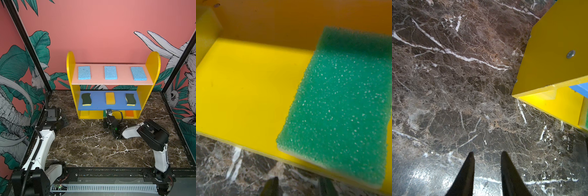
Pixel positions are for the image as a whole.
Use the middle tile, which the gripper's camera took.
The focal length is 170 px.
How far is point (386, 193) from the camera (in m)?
0.11
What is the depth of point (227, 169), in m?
0.14
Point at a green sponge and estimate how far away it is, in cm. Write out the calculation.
Position in the image: (342, 106)
Opposite edges: (302, 79), (391, 115)
Size in pixels = √((391 − 302)² + (115 − 79)²) = 96 px
True size ≈ 6.6 cm
Distance from the camera = focal length × true size / size in pixels = 170 × 6.6 / 96 = 11.7 cm
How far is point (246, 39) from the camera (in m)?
0.20
